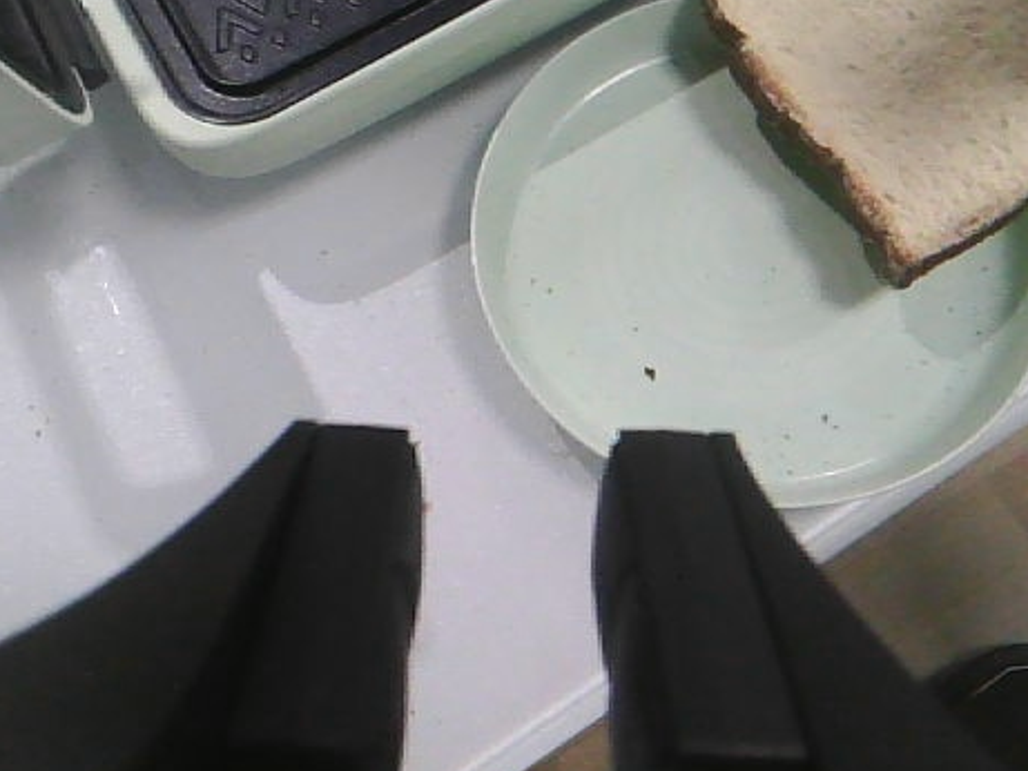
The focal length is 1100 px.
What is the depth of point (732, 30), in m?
0.375
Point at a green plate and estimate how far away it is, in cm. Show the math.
Pixel: (670, 284)
Edge pixels: (492, 138), (987, 423)
Apparent span = √((987 - 492)² + (423 - 138)²) = 571 px
Physical span ≈ 18.0 cm
Distance from the camera = focal length · physical span / apparent span = 1100 · 18.0 / 571 = 34.7 cm
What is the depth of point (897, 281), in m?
0.346
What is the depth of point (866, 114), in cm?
35.8
